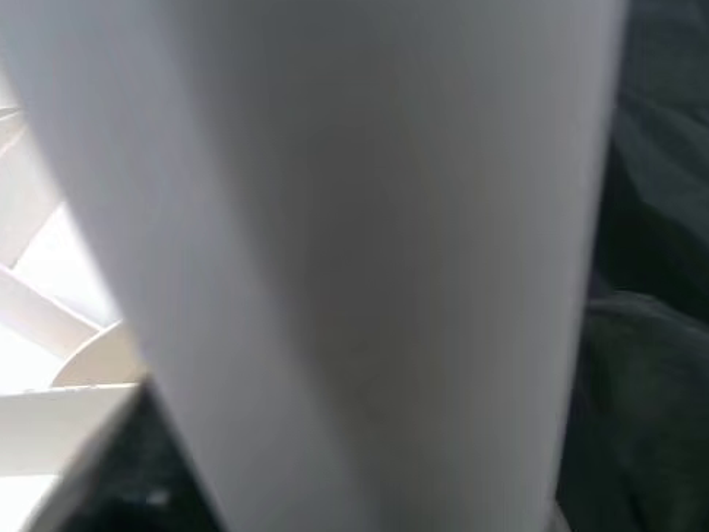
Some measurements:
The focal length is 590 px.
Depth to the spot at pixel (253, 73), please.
Around 4.5 centimeters.
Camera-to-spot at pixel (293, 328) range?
About 5.6 centimeters from the camera.
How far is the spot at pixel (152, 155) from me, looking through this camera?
The spot at pixel (152, 155) sits about 4.7 centimeters away.
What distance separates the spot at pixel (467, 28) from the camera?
That's 4.6 centimeters.
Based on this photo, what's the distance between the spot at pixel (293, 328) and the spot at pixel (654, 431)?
About 4.3 centimeters apart.
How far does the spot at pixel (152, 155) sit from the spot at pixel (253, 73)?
Around 1.0 centimeters.
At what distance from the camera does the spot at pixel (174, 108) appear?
I'd say 4.6 centimeters.
